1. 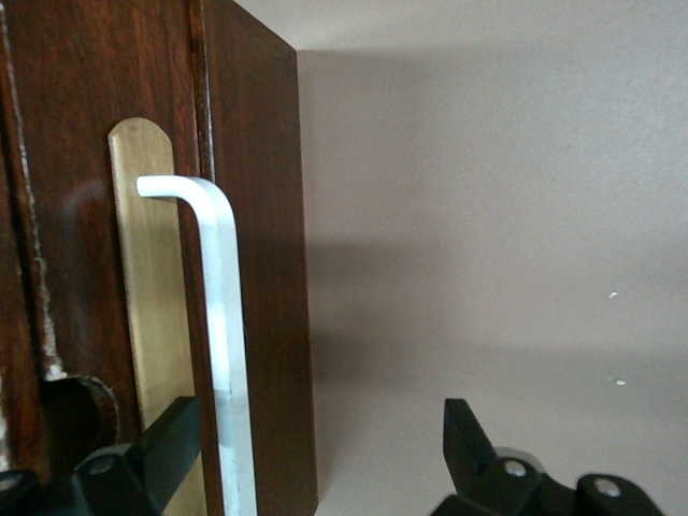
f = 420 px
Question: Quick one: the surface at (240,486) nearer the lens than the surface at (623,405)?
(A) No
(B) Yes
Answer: (B) Yes

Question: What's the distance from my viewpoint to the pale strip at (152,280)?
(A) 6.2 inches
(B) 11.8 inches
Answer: (A) 6.2 inches

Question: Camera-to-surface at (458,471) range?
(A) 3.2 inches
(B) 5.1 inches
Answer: (B) 5.1 inches

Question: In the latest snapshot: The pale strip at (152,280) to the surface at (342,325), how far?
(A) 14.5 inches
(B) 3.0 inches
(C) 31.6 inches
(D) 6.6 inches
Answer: (D) 6.6 inches

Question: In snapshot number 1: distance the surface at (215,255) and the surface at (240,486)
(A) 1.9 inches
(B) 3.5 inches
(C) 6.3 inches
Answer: (B) 3.5 inches

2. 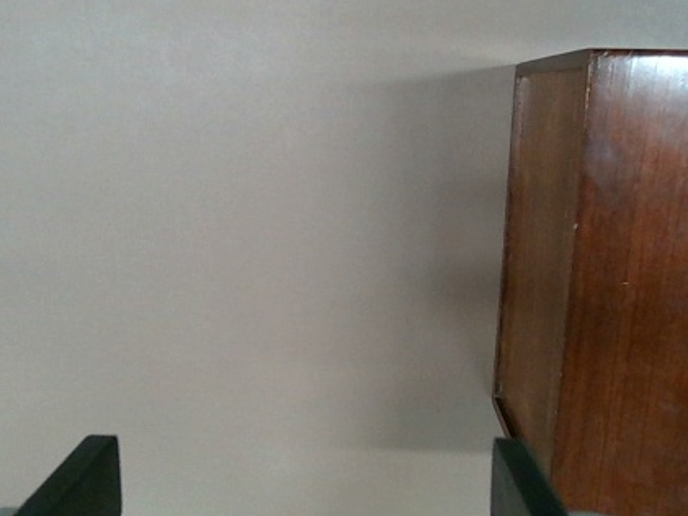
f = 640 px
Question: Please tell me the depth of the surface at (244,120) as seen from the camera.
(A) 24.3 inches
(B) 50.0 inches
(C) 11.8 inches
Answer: (A) 24.3 inches

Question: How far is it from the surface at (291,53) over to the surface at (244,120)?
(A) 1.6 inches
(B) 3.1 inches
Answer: (B) 3.1 inches

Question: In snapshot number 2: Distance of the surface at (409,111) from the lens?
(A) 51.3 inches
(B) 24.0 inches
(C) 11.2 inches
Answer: (B) 24.0 inches

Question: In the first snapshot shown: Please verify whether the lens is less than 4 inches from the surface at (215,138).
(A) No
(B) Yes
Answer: (A) No

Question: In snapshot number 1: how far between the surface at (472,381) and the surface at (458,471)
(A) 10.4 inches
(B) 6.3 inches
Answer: (B) 6.3 inches

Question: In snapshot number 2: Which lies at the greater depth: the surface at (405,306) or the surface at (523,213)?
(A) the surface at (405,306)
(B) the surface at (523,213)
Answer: (A) the surface at (405,306)

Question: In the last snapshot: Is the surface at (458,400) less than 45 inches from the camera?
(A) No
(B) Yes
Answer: (B) Yes

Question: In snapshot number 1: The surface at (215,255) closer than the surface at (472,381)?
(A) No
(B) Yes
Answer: (B) Yes

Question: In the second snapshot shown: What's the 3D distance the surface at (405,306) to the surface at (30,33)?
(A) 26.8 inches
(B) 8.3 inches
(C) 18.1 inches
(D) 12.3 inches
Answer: (C) 18.1 inches

